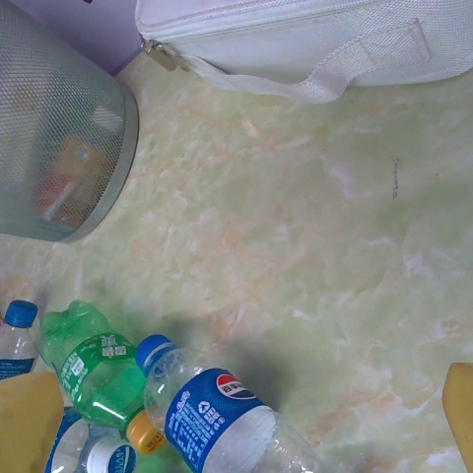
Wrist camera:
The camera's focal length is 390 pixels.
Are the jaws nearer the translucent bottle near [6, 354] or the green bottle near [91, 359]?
the green bottle

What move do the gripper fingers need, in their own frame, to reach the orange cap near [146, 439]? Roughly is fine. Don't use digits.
sixty-nine millimetres to the left, one hundred sixty-two millimetres down and one hundred nine millimetres forward

